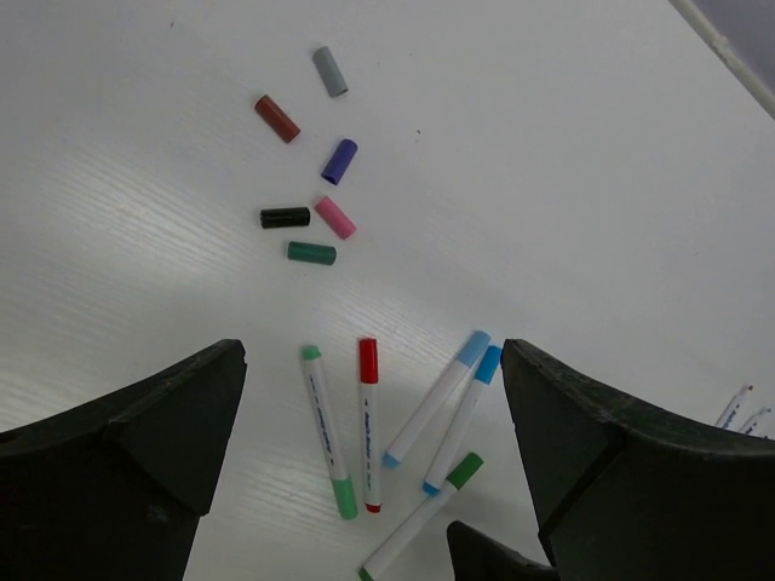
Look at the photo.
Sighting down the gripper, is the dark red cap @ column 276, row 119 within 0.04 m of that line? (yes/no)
No
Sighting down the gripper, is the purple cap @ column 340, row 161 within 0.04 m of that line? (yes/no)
No
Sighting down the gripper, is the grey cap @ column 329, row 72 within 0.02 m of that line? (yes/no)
No
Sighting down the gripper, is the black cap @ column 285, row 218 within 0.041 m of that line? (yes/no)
No
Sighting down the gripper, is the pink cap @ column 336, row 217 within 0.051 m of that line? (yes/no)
No
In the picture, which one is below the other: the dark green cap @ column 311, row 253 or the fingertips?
The fingertips
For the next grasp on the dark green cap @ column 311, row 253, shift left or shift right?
Left
